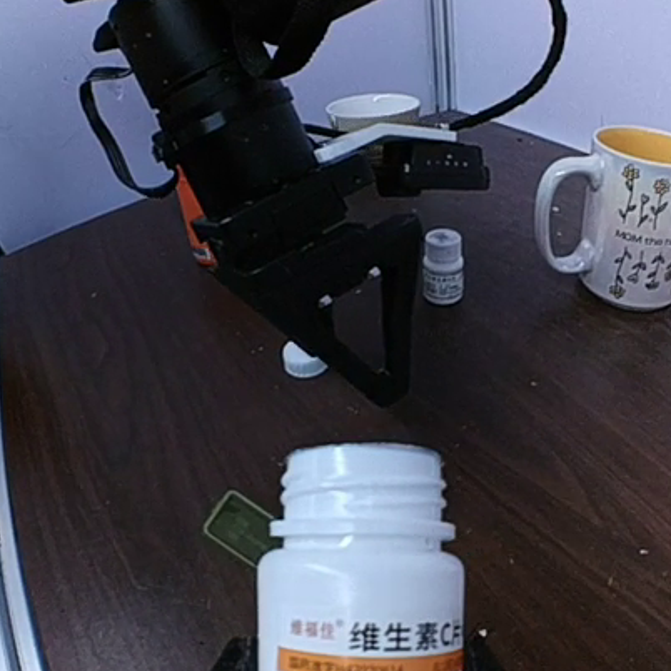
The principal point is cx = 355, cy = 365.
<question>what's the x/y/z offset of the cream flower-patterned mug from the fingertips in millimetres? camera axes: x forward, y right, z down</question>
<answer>(244, 188, -157)</answer>
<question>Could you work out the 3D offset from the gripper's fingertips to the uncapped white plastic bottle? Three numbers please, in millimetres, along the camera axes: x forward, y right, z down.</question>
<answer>(-19, -1, -20)</answer>
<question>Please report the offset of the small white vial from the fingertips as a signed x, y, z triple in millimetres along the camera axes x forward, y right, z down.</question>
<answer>(302, 61, -122)</answer>
